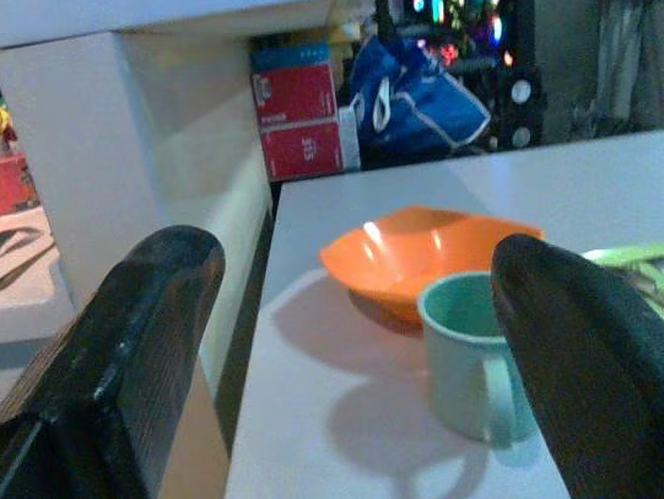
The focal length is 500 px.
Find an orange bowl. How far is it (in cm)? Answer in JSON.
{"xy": [428, 253], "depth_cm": 49.7}
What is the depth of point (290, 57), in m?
0.889
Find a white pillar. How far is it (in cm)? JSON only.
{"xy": [127, 148], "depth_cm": 35.5}
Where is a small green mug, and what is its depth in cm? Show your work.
Location: (470, 350)
Opposite edges: (441, 278), (492, 445)
Span in pixels = sqrt((492 - 441)**2 + (445 - 278)**2) = 175 px
Actual span ~ 10.7 cm
Depth = focal length * actual span / span in pixels = 500 * 10.7 / 175 = 30.6 cm
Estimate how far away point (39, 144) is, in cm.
35.7
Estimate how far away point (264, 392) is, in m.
0.381
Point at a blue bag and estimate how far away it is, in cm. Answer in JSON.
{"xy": [415, 101], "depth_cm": 95.3}
